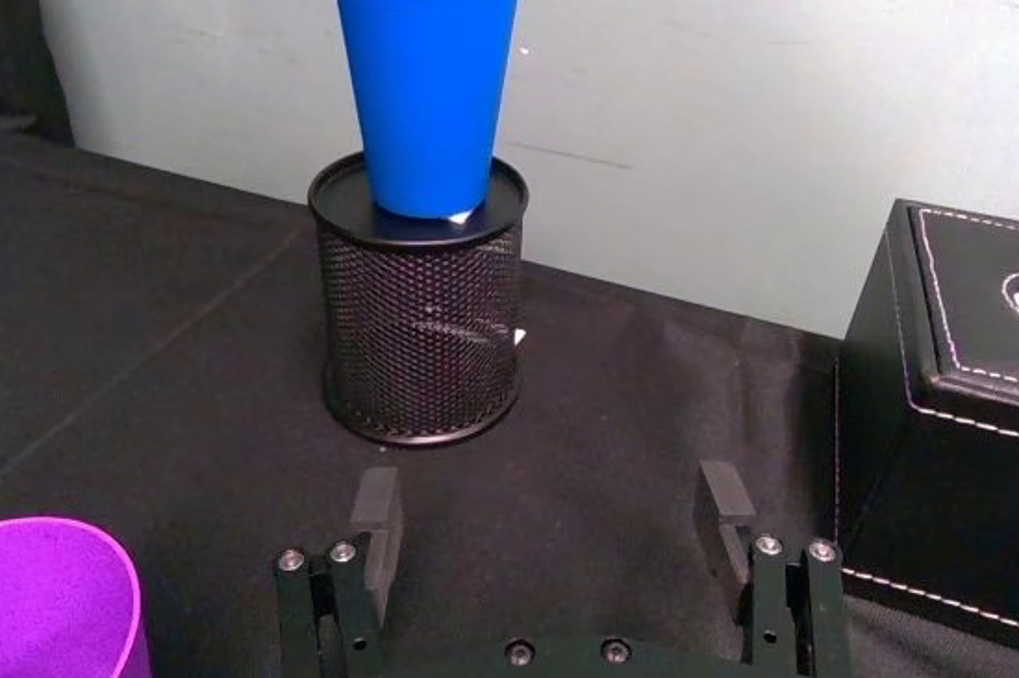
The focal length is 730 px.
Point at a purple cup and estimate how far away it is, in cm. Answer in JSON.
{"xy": [15, 615], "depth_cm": 16.9}
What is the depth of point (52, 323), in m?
0.357
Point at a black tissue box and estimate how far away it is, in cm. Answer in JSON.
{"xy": [981, 417], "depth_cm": 20.0}
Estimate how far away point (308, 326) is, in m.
0.365
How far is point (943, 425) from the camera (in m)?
0.205
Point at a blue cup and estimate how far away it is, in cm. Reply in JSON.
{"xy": [428, 86], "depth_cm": 23.3}
